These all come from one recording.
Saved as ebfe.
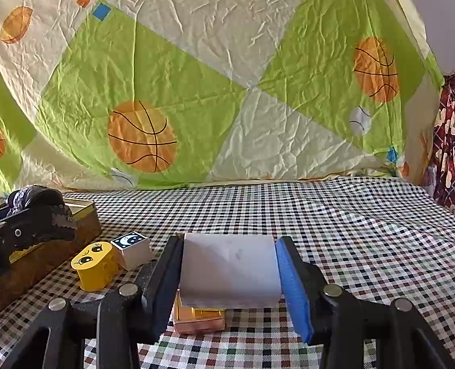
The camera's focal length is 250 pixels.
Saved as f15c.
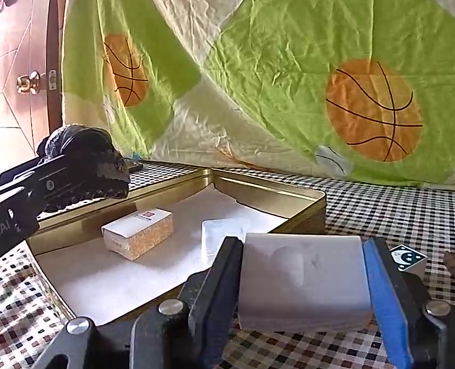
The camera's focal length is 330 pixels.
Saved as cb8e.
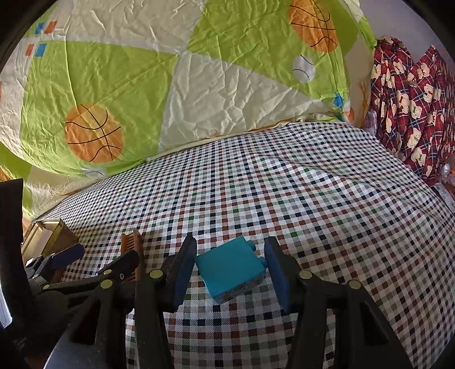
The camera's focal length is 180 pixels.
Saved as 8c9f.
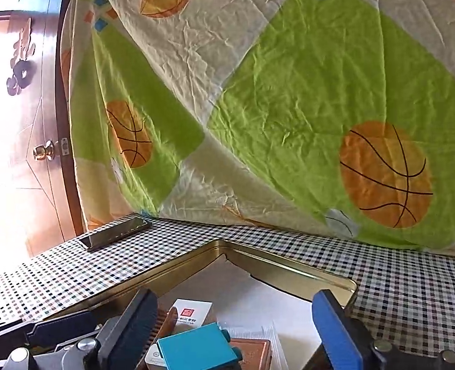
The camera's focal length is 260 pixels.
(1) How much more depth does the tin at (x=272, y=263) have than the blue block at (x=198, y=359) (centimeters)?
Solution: Around 17.6 cm.
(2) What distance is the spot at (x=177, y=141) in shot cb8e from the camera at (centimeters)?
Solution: Around 34.2 cm.
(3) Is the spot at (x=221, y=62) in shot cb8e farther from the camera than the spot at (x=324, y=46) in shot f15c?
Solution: No.
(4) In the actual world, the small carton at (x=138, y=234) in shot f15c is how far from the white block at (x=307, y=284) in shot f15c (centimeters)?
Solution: Around 24.5 cm.
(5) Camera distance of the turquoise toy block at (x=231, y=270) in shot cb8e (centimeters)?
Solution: Around 9.7 cm.
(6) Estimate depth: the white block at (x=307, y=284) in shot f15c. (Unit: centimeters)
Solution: Around 10.6 cm.
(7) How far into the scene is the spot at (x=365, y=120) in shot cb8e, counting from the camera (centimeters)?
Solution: Around 38.5 cm.
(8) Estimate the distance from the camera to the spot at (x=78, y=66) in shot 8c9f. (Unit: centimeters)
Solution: Around 56.1 cm.
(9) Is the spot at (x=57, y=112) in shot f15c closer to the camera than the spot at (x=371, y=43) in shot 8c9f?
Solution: No.
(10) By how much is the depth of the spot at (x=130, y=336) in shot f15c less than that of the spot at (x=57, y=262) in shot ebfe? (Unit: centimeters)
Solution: 18.3 cm.
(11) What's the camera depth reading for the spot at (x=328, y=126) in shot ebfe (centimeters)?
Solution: Around 49.2 cm.
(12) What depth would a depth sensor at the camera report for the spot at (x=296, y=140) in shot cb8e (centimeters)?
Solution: Around 30.0 cm.
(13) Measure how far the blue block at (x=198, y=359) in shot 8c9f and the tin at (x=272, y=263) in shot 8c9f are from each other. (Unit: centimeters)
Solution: Around 18.9 cm.
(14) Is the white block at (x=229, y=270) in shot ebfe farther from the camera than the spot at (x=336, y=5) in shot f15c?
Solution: No.
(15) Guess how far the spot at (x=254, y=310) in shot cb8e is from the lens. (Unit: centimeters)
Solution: Around 11.4 cm.
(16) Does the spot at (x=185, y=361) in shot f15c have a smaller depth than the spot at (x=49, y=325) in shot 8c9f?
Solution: Yes.
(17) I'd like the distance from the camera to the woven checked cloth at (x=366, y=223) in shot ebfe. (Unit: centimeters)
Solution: Around 32.8 cm.
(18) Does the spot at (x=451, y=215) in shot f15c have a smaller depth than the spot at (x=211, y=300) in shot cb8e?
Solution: No.
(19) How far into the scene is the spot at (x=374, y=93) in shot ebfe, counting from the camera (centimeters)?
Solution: Around 46.6 cm.
